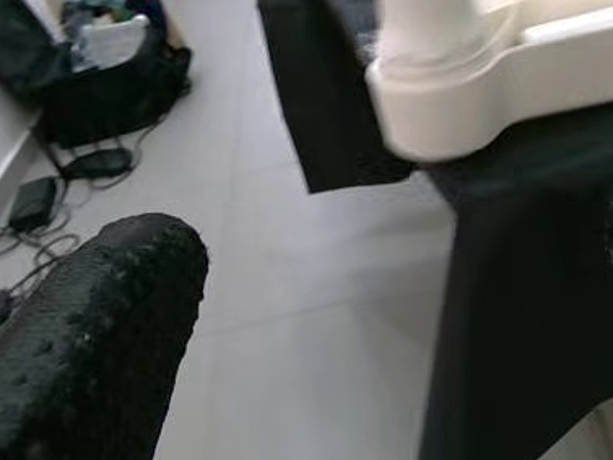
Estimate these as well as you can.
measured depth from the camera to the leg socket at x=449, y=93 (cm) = 25.9
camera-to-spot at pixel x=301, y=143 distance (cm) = 117.7
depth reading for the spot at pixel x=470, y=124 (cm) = 26.6
